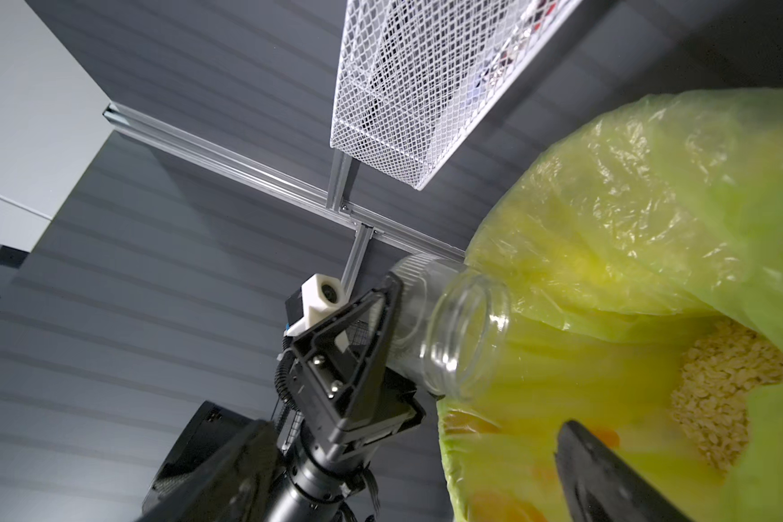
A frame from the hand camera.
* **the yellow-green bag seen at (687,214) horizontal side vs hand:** right
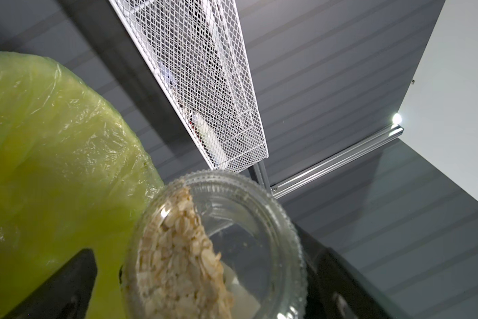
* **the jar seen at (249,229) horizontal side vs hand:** right
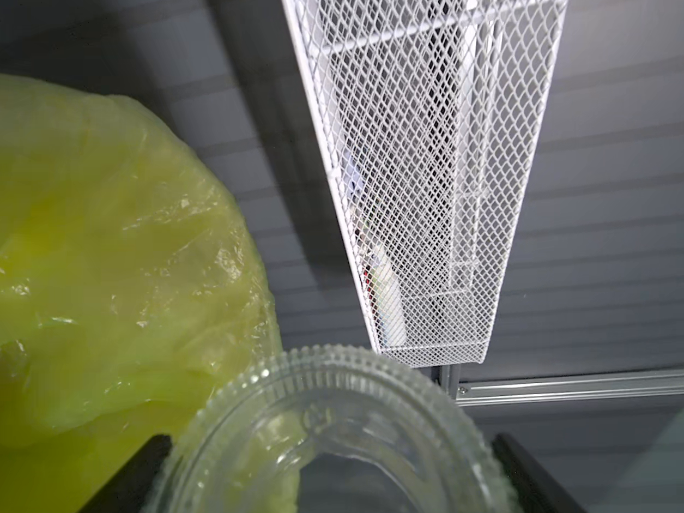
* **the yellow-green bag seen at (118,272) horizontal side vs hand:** left
